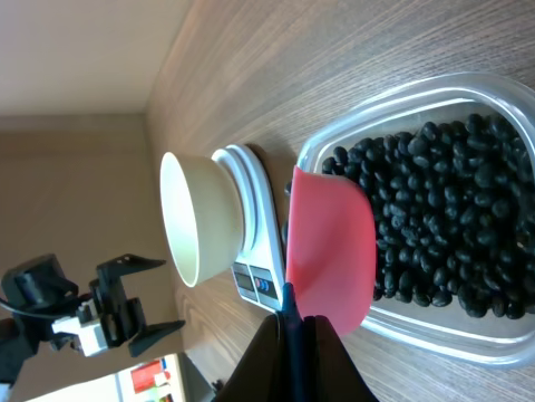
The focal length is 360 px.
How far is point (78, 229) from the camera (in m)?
1.036
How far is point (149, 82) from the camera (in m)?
0.892
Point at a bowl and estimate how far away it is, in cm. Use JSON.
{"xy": [202, 207], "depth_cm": 38.0}
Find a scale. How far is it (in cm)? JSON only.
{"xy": [259, 266], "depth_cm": 45.4}
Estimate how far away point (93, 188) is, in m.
1.055
